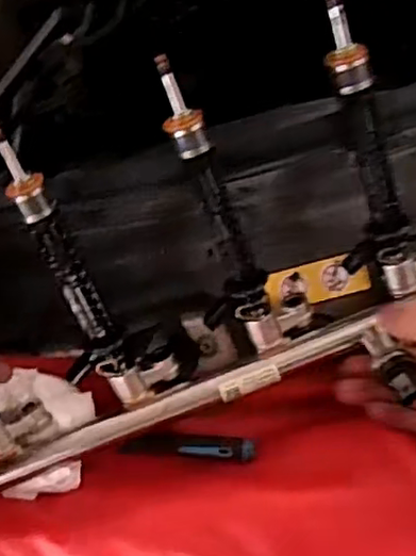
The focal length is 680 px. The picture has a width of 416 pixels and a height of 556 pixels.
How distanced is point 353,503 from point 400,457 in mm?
37

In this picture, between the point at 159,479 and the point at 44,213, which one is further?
the point at 159,479

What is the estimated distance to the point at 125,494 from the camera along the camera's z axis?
41.8cm

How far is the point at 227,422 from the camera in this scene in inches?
16.91

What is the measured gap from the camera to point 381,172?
386 millimetres

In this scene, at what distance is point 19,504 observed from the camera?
42.6cm

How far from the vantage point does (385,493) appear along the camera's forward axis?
38.1cm

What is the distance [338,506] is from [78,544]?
151mm

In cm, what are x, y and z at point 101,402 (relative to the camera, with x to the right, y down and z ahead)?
(-6.9, 8.0, 44.1)

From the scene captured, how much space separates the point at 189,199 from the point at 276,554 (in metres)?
0.218

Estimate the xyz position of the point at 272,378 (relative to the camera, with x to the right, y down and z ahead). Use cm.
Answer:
(3.9, 6.1, 41.8)

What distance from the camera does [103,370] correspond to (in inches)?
16.24

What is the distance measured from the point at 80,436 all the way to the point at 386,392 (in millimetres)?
186

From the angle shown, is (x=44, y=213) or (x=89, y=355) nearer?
(x=44, y=213)

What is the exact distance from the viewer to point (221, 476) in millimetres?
416

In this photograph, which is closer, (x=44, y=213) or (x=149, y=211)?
(x=44, y=213)

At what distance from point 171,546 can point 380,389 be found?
150 millimetres

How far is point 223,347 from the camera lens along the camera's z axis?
0.456 metres

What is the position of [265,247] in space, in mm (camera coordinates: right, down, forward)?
(36, -19, 426)

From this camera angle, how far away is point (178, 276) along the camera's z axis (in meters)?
0.442

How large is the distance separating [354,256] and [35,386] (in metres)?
0.218
